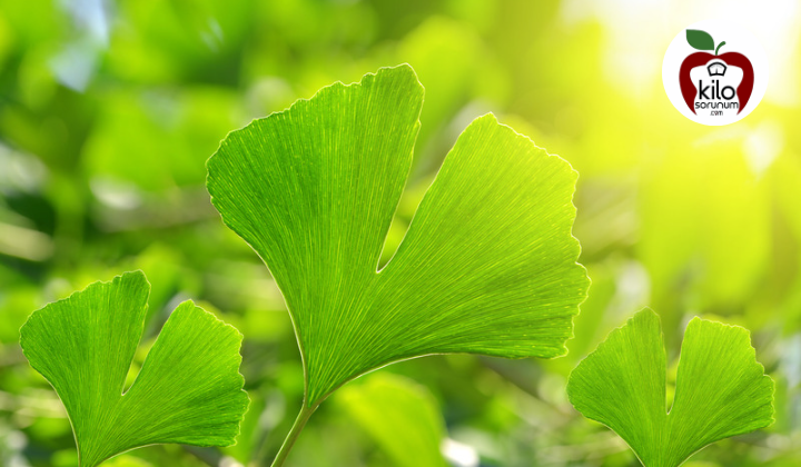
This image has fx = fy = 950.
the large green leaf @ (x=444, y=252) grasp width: 70 millimetres.
